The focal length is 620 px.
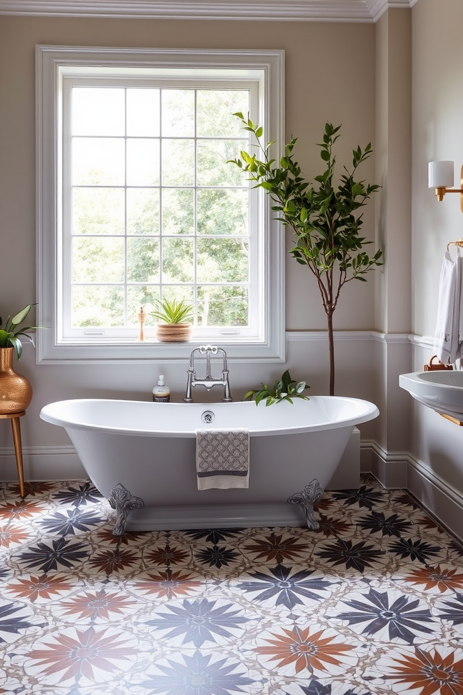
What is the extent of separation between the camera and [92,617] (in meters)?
2.24

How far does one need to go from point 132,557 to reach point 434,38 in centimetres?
293

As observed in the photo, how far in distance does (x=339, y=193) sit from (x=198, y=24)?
1.30 m

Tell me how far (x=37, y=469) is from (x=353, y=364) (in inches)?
79.5

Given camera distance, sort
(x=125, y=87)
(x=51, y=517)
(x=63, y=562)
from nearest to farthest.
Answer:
(x=63, y=562), (x=51, y=517), (x=125, y=87)

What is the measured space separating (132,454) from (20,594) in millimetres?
733

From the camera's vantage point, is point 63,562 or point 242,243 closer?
point 63,562

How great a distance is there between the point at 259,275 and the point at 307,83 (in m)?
1.18

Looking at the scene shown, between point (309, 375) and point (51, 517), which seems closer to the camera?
point (51, 517)

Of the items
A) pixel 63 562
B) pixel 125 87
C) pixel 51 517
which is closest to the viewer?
pixel 63 562

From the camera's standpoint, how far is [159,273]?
390cm

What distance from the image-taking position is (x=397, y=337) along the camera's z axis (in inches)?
142

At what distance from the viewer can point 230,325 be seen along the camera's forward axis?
3.96 meters

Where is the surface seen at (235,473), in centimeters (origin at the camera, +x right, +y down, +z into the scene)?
(2, 57, 284)

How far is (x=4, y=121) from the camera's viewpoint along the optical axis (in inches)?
140

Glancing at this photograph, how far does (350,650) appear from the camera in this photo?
6.73 feet

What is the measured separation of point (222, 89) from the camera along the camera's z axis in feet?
12.5

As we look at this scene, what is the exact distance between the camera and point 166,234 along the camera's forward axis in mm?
3877

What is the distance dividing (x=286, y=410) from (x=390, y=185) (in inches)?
55.5

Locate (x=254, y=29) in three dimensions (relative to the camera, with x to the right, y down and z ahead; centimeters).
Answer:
(14, -188, 364)

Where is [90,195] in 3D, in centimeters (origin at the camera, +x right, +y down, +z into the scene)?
(-88, -94, 382)

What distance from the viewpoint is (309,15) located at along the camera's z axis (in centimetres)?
364
